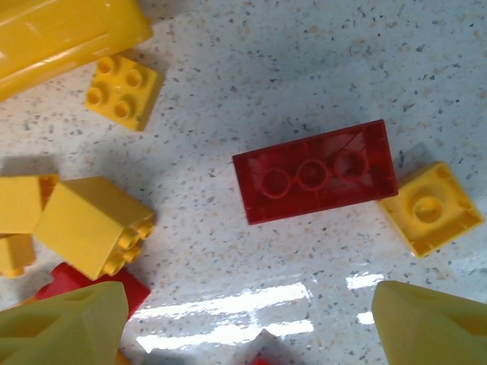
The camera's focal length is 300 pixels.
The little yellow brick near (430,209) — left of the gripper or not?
no
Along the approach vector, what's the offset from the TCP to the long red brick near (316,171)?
Around 5.2cm to go.
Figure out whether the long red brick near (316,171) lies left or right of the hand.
Right, as far as I can tell.
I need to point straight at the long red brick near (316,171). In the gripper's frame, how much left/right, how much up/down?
It's 3.0cm to the right and 2.0cm up in the gripper's frame.
